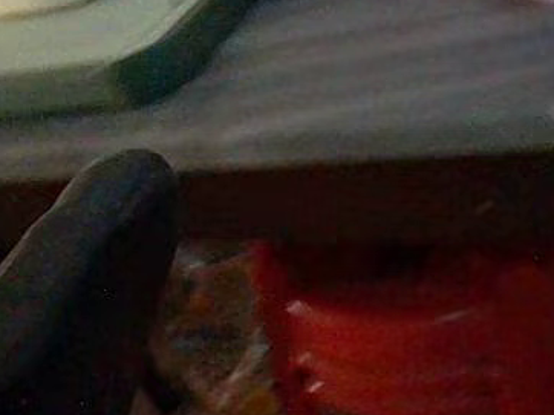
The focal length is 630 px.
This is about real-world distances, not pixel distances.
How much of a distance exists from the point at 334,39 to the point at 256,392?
2.591 ft

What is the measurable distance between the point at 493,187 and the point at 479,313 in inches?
11.01

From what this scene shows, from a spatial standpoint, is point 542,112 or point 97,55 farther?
point 97,55

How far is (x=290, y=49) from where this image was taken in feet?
0.944

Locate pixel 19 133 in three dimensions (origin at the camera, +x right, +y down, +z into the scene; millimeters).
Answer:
(-119, -35, 300)

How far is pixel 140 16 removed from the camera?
318 millimetres

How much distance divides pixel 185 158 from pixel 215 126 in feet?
0.057

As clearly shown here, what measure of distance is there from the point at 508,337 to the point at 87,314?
0.464m

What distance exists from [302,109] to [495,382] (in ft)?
1.175

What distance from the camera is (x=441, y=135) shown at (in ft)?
0.699

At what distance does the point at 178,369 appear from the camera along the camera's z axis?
1046 millimetres

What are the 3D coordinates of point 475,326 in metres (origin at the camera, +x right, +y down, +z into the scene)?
(0.153, 0.092, 0.479)

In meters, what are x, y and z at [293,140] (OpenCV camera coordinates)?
(0.006, -0.026, 0.236)

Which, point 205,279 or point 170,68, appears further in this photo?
point 205,279

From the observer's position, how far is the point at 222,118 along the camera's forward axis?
0.843 feet

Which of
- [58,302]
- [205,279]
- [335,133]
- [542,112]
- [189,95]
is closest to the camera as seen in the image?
[58,302]

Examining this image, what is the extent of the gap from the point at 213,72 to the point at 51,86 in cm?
7.3

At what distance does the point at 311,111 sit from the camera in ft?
0.789

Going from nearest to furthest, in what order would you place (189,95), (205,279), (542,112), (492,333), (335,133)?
(542,112), (335,133), (189,95), (492,333), (205,279)

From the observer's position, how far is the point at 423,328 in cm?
48.7

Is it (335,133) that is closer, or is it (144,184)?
(144,184)

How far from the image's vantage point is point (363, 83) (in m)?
0.244

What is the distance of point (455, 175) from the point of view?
0.220 meters
